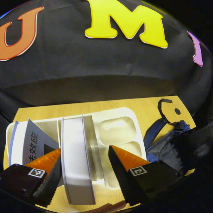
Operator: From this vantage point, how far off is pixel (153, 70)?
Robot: 14.1 in.
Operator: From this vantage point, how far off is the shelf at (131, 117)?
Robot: 8.2 in.
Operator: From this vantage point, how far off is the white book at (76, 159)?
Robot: 3.5 in.
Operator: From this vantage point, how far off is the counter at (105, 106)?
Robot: 17.8 in.
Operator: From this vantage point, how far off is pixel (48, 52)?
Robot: 9.0 in.
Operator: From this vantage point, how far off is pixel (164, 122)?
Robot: 15.4 in.
